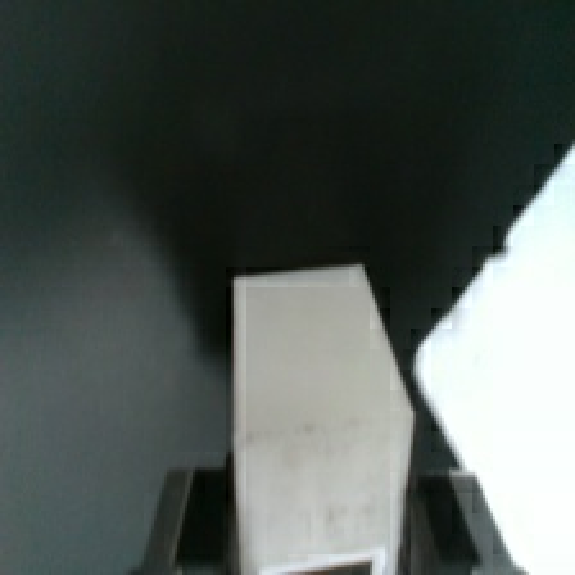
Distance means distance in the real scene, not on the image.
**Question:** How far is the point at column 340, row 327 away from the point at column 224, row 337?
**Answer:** 1.2 inches.

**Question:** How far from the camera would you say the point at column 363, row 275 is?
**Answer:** 3.8 inches.

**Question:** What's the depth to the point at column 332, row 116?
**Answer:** 3.4 inches.

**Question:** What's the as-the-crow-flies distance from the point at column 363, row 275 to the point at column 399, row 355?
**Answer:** 0.8 inches.

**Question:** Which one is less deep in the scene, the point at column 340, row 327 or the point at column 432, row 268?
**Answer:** The point at column 340, row 327.

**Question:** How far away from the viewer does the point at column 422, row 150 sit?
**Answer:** 3.6 inches.

